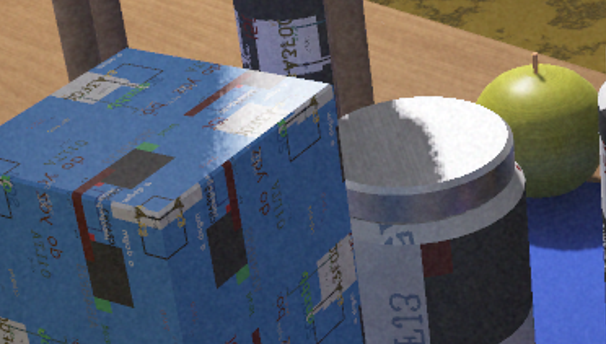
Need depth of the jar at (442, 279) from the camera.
550 millimeters

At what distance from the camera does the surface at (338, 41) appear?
634 millimeters

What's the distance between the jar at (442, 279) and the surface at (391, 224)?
27 millimeters

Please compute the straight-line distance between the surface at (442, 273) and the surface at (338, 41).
127 millimeters

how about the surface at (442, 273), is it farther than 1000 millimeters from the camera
no

